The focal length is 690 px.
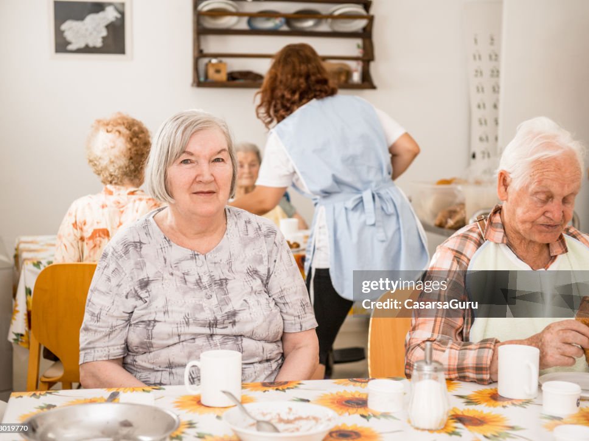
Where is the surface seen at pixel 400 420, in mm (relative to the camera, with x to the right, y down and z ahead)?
(167, 315, 1091)

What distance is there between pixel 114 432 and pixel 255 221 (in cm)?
74

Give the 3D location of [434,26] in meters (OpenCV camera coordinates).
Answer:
(0.89, -1.24, 4.44)

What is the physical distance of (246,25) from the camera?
13.7 feet

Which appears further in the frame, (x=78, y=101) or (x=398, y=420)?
(x=78, y=101)

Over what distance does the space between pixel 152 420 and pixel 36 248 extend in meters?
2.12

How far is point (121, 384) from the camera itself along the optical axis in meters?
1.44

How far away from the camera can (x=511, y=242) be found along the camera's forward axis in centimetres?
157

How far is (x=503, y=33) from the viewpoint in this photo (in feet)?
12.8

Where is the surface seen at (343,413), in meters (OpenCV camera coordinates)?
(0.08, 0.31, 1.12)

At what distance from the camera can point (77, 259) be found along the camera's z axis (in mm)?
2363

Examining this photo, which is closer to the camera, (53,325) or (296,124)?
(53,325)

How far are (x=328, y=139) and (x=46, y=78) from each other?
225 cm

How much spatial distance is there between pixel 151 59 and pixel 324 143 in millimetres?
2025

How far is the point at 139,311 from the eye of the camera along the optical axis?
1.49m

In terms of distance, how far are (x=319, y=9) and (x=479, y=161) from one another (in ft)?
4.65

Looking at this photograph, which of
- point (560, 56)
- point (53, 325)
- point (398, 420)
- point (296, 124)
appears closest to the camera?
point (398, 420)

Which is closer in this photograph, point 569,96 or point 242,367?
point 242,367

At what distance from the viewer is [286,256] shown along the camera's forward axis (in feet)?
5.42

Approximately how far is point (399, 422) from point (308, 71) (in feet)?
5.54

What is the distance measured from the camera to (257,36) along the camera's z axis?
4.21m

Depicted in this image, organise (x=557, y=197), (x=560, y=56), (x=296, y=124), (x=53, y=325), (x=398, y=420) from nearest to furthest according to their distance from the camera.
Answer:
(x=398, y=420) → (x=557, y=197) → (x=53, y=325) → (x=296, y=124) → (x=560, y=56)

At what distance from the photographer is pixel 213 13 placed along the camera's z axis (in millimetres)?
4010
